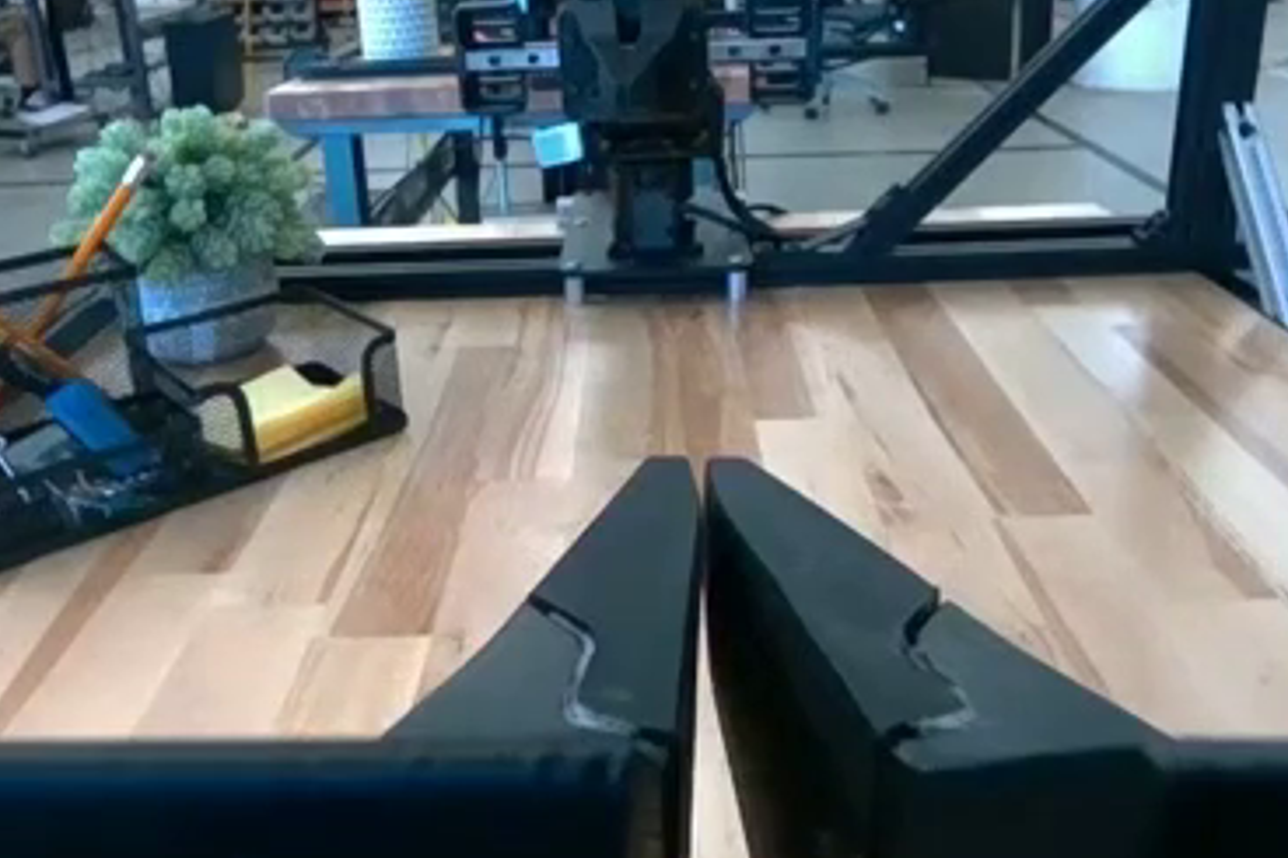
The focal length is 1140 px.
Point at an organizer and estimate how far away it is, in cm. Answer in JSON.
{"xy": [26, 506], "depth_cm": 48.3}
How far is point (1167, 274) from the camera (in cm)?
76.5
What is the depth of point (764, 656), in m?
0.08
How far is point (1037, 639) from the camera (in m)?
0.40
